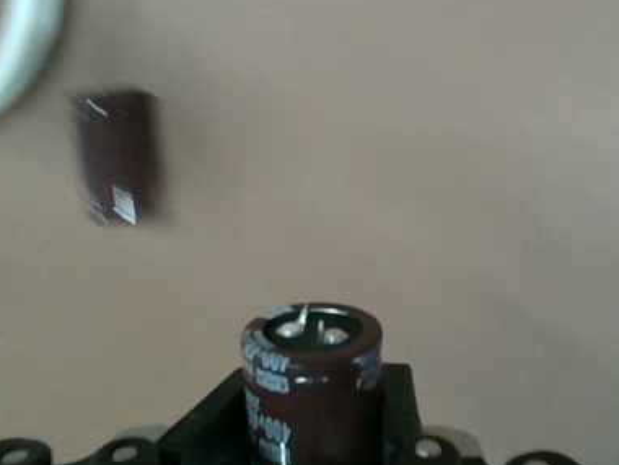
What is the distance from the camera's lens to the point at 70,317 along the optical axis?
34.9 centimetres

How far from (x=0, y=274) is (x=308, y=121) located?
0.19 m

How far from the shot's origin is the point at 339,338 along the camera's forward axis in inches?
5.40

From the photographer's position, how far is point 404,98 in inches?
11.32

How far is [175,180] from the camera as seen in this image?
317 mm

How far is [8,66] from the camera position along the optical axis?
0.29 meters

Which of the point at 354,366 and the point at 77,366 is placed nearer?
the point at 354,366

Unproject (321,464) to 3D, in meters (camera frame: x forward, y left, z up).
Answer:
(0.131, -0.003, -0.046)

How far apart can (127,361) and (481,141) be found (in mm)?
219

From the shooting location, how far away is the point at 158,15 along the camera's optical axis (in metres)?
0.29

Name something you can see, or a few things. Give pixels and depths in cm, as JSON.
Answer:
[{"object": "dark brown capacitor", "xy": [310, 410], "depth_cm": 12.7}]

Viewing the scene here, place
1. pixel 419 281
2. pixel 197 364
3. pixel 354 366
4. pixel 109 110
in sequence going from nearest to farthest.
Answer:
1. pixel 354 366
2. pixel 109 110
3. pixel 419 281
4. pixel 197 364

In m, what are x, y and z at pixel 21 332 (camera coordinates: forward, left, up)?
(0.357, 0.155, -0.053)

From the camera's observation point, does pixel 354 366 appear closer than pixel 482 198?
Yes

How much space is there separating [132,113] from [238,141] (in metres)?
0.05

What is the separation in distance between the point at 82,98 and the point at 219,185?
74 mm

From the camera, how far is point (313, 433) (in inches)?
5.07

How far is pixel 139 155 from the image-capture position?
0.30m
